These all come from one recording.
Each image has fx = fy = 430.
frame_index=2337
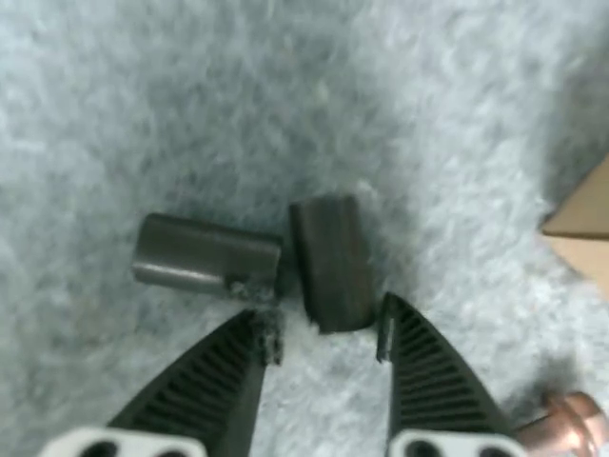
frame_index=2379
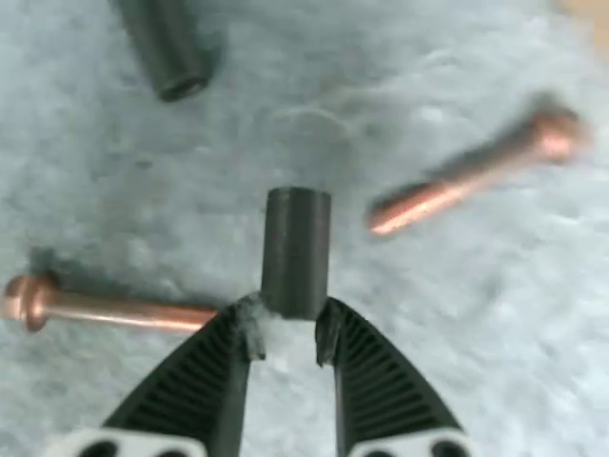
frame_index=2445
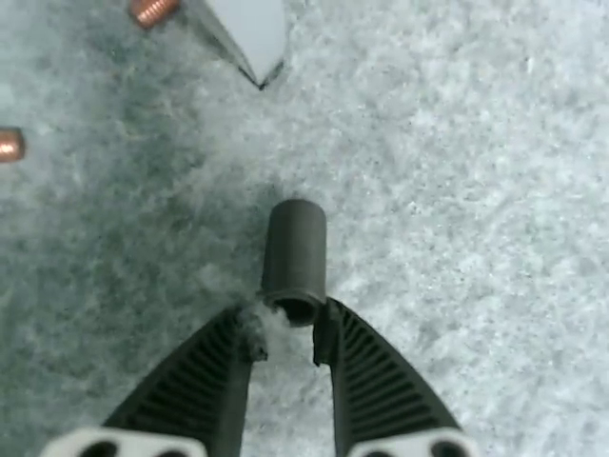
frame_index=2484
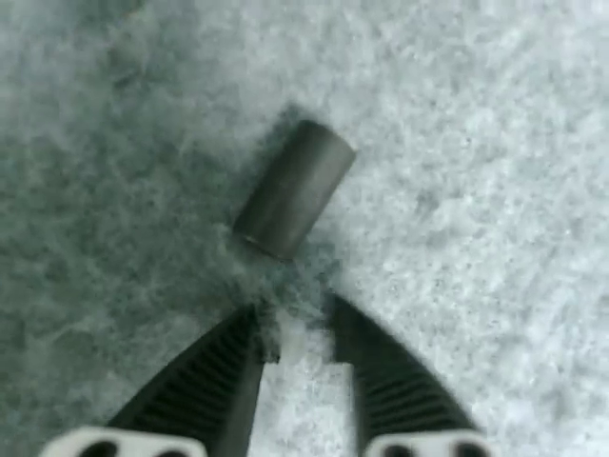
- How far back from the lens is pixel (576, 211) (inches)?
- 5.3 inches, roughly.
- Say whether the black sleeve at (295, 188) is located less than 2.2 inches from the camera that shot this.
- no
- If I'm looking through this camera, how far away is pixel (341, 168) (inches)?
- Somewhere near 4.4 inches.
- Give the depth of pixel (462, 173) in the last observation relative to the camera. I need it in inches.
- I'd estimate 5.1 inches.
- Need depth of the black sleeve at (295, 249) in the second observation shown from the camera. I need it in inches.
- Close to 4.4 inches.
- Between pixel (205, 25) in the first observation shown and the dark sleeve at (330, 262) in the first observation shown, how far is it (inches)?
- Just about 2.6 inches.
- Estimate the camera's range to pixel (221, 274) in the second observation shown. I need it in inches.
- That's 5.7 inches.
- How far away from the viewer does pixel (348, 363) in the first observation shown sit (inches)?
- Roughly 4.6 inches.
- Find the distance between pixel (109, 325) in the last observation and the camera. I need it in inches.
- 4.4 inches from the camera.
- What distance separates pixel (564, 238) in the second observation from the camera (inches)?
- It's about 6.1 inches away.
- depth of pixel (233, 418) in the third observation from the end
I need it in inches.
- 3.5 inches or so.
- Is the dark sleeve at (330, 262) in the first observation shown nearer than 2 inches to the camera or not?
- no
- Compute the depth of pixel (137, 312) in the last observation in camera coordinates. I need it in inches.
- Pixel (137, 312) in the last observation sits about 4.4 inches away.
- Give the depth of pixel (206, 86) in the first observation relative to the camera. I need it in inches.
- It's 4.3 inches away.
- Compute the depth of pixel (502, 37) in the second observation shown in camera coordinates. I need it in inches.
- Roughly 5.6 inches from the viewpoint.
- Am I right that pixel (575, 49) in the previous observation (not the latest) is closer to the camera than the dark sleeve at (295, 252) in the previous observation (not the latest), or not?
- no
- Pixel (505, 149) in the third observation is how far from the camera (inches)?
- 6.5 inches or so.
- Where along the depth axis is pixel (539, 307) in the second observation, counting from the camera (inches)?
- I'd estimate 6.2 inches.
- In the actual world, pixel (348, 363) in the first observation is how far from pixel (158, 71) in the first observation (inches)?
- roughly 3.6 inches
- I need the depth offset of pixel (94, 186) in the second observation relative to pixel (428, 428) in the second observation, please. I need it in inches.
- Approximately 2.3 inches.
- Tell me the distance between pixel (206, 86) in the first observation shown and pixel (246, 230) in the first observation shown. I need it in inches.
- Just about 1.5 inches.
